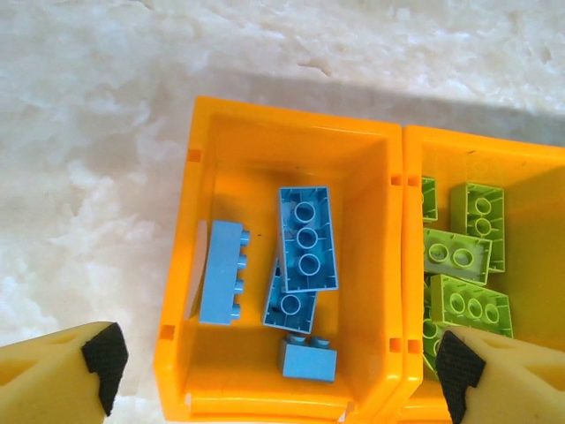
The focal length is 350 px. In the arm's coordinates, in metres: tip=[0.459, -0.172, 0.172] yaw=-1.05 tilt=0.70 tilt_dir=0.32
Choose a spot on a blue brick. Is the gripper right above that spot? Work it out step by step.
Blue brick: pixel (222, 284)
Spot straight below the gripper: (241, 314)
Error right in the picture ≈ -0.015 m
Error up in the picture ≈ 0.019 m
Picture right, in the arm's axes = (cos(yaw), sin(yaw)) = (cos(-1.05), sin(-1.05)) = (0.498, -0.867)
Picture up, in the arm's axes = (-sin(yaw), cos(yaw)) = (0.867, 0.498)
Move = error right × picture right + error up × picture up = -0.015 × (0.498, -0.867) + 0.019 × (0.867, 0.498) = (0.009, 0.022) m
New position = tip + move = (0.459, -0.172) + (0.009, 0.022) = (0.468, -0.150) m
Length of the move = √(0.009² + 0.022²) = 0.024 m
Lined up (within 0.02 m)? 0.024 ≥ 0.02, so no
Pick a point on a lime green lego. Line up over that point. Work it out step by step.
Lime green lego: pixel (478, 205)
Spot straight below the gripper: (241, 314)
Error right in the picture ≈ 0.178 m
Error up in the picture ≈ 0.081 m
Picture right, in the arm's axes = (cos(yaw), sin(yaw)) = (cos(-1.05), sin(-1.05)) = (0.498, -0.867)
Picture up, in the arm's axes = (-sin(yaw), cos(yaw)) = (0.867, 0.498)
Move = error right × picture right + error up × picture up = 0.178 × (0.498, -0.867) + 0.081 × (0.867, 0.498) = (0.159, -0.114) m
New position = tip + move = (0.459, -0.172) + (0.159, -0.114) = (0.618, -0.286) m
Length of the move = √(0.159² + (-0.114)²) = 0.196 m
Lined up already (within 0.02 m)? 0.196 ≥ 0.02, so no
